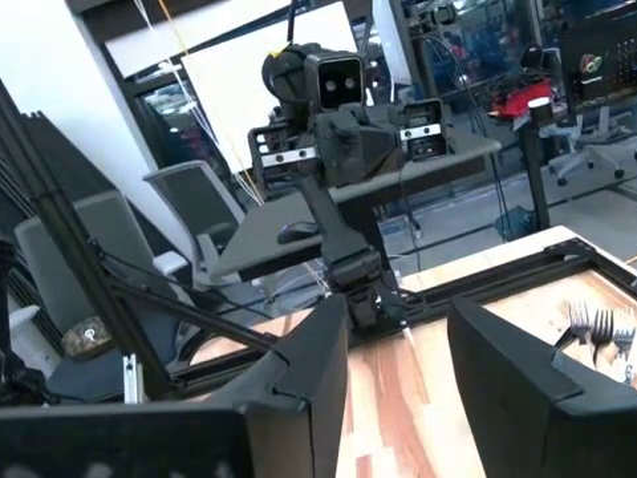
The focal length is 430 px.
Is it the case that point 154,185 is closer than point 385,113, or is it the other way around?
point 385,113

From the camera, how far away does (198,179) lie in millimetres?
2112

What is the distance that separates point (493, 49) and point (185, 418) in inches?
151.14

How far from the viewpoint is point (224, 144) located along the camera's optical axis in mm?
3231

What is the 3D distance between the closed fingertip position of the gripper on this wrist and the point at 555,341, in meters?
0.517

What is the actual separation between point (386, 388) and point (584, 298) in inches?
12.25

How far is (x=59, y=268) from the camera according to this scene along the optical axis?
6.339 ft

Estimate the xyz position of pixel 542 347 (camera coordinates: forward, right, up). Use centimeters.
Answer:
(7.2, 4.0, -1.9)

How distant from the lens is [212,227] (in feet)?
7.552

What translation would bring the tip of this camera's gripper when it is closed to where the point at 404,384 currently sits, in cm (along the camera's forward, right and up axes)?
(45.8, 9.2, -17.6)

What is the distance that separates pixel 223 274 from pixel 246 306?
166.7 centimetres

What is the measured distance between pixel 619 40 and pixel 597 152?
148.8cm

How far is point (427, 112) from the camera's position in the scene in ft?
1.359

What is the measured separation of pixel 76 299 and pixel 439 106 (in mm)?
1944

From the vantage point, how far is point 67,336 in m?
1.902

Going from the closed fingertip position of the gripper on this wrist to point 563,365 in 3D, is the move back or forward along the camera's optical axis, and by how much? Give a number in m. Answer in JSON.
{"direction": "back", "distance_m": 0.042}

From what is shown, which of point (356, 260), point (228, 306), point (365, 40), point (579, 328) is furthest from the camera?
point (365, 40)

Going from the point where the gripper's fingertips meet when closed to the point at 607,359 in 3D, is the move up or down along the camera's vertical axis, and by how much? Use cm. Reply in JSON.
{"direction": "down", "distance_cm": 12.2}

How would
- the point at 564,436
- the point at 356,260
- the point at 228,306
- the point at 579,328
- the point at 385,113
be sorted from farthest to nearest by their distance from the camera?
the point at 228,306 > the point at 356,260 > the point at 579,328 > the point at 385,113 > the point at 564,436

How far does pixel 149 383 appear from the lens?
2.369 feet

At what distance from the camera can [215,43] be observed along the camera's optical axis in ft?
10.055

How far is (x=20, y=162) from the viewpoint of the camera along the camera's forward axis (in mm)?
614

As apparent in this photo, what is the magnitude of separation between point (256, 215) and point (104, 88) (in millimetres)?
2426

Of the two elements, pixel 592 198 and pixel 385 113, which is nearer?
pixel 385 113

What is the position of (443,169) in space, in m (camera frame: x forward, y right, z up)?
(1.010, 0.304, 0.168)

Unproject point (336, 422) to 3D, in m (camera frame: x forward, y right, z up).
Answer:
(0.082, 0.004, -0.035)

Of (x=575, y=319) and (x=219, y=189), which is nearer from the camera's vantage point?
(x=575, y=319)
